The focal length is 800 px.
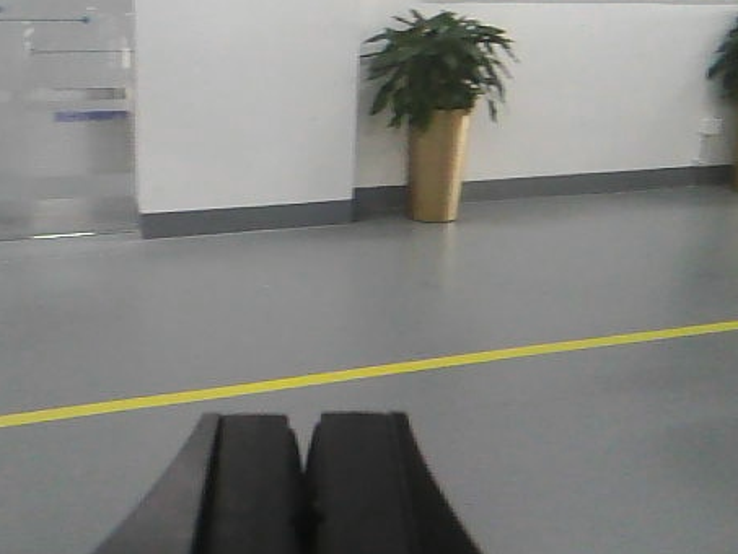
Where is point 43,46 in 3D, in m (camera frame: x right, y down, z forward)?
(-1.223, -0.867, 2.941)

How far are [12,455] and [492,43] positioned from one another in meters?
2.639

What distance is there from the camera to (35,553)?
4.916 feet

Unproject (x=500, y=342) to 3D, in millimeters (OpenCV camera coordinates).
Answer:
(389, 195, 2499)

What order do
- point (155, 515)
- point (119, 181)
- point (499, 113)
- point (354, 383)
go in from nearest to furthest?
point (155, 515) → point (354, 383) → point (119, 181) → point (499, 113)

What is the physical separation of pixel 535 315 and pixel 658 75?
2.071 meters

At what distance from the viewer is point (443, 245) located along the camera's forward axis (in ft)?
10.968

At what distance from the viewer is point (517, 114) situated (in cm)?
398.2

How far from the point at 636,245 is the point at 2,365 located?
97.18 inches

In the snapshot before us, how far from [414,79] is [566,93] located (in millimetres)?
1014

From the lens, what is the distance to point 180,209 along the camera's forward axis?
329.7 centimetres

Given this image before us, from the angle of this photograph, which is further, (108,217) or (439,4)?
(439,4)

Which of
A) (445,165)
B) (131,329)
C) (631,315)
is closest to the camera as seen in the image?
(131,329)

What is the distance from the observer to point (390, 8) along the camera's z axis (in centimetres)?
358.3

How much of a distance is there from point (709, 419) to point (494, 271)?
1078 millimetres

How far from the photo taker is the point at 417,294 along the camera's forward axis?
2.833 m

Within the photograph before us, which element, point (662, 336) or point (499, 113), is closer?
point (662, 336)

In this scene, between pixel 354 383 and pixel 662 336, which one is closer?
pixel 354 383

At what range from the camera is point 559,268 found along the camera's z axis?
3135mm

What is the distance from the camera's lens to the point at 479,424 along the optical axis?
204.4 centimetres

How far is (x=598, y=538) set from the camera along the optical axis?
166.8cm

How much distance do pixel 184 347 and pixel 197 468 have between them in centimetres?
228.8

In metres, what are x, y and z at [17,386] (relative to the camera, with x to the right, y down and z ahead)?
(-0.914, 0.287, 2.068)
